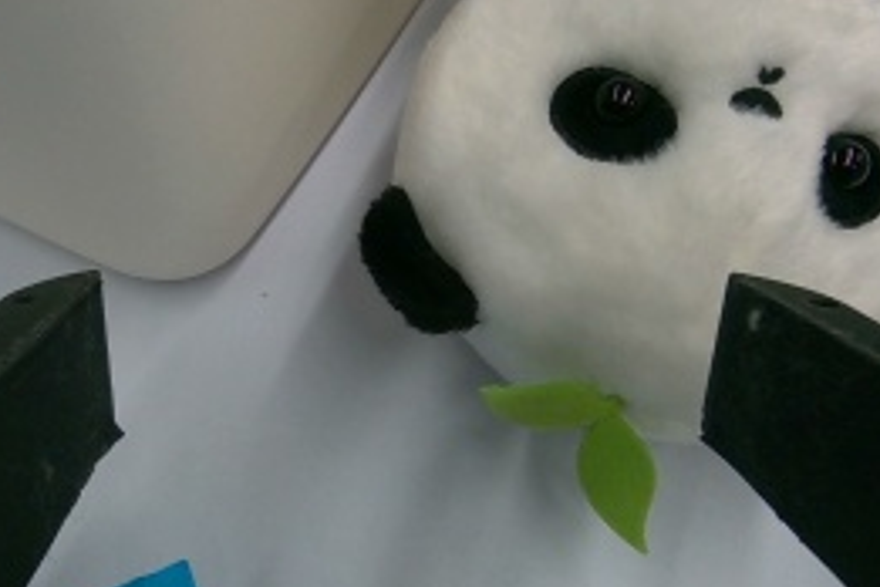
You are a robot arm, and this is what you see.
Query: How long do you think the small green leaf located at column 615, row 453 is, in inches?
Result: 1.1 in
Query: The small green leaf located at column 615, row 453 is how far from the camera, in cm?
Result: 17.2 cm
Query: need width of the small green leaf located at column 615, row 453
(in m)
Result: 0.019 m
